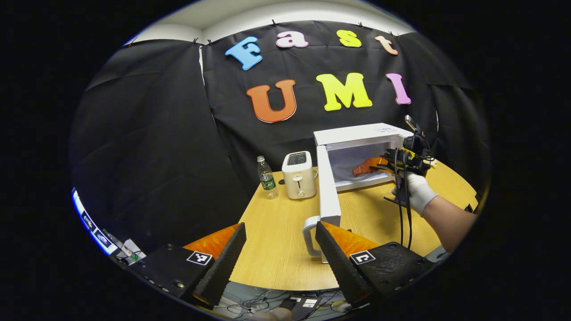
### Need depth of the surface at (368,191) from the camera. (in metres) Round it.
approximately 0.49 m

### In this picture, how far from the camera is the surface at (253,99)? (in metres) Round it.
approximately 0.78 m

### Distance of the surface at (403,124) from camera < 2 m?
yes

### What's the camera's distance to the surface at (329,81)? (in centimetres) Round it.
approximately 72 cm

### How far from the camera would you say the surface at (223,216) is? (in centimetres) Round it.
approximately 82 cm

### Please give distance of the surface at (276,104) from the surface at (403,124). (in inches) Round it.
approximately 36 in

